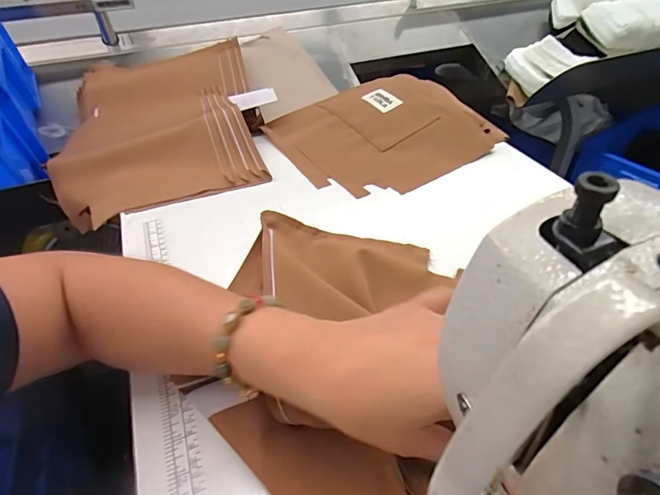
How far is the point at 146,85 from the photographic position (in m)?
0.757

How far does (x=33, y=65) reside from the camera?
31.21 inches

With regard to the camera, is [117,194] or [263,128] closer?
[117,194]

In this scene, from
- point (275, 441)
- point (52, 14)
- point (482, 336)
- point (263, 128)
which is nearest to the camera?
point (482, 336)

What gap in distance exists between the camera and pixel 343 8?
0.967m

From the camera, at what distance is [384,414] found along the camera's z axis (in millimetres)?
228

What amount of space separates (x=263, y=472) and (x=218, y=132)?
473 millimetres

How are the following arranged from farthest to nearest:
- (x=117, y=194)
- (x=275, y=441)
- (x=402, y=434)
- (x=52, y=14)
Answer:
(x=52, y=14) → (x=117, y=194) → (x=275, y=441) → (x=402, y=434)

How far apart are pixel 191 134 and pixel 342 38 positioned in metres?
0.488

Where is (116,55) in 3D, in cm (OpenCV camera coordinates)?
(-42.8, -38.7, 83.6)

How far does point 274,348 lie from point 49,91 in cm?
78.6

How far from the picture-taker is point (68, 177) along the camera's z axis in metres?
0.560

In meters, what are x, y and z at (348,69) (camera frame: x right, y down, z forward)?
(0.041, -0.386, 0.881)

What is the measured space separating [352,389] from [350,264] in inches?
7.50

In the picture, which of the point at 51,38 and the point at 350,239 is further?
the point at 51,38

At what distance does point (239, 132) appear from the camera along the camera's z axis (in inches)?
23.49

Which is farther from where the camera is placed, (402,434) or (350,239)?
(350,239)

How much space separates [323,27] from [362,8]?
0.118 meters

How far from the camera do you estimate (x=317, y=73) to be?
860mm

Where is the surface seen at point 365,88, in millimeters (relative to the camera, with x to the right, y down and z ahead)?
(60, -263, 668)

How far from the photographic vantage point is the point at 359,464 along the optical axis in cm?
26.4

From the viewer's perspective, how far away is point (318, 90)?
33.65 inches

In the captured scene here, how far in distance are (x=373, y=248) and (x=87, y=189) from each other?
394 millimetres
